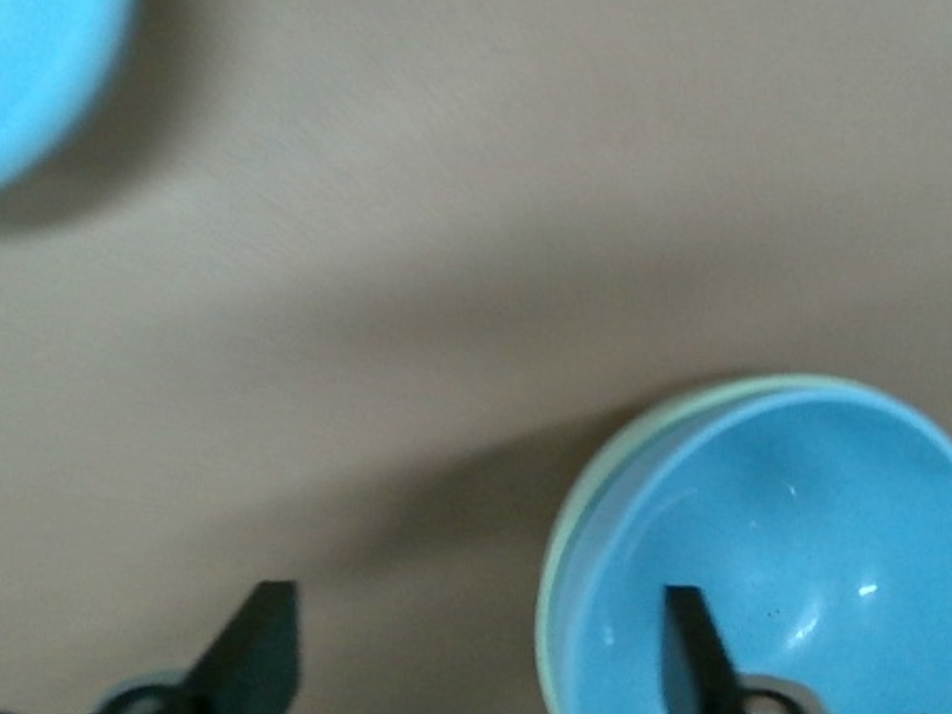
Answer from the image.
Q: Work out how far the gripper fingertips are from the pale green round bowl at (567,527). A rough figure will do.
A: The Euclidean distance from the gripper fingertips to the pale green round bowl at (567,527) is 9 cm.
